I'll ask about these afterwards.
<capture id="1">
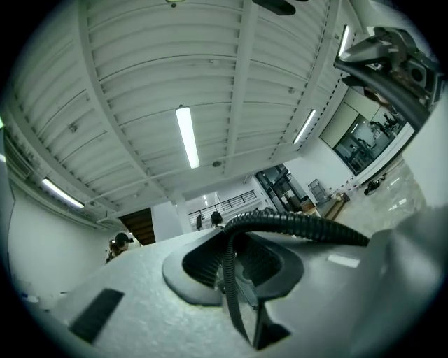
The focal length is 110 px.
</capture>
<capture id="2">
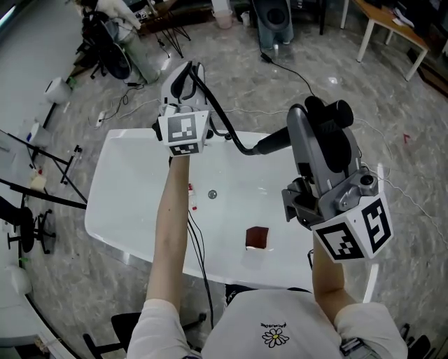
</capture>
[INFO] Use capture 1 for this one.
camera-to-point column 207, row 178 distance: 3.12 metres
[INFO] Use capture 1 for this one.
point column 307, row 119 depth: 2.26 metres
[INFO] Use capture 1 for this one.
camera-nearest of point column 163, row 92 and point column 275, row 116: point column 163, row 92
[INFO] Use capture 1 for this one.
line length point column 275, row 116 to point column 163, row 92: 2.36 metres
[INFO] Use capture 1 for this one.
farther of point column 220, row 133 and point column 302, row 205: point column 302, row 205
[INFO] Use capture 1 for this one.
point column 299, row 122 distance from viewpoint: 2.46 metres
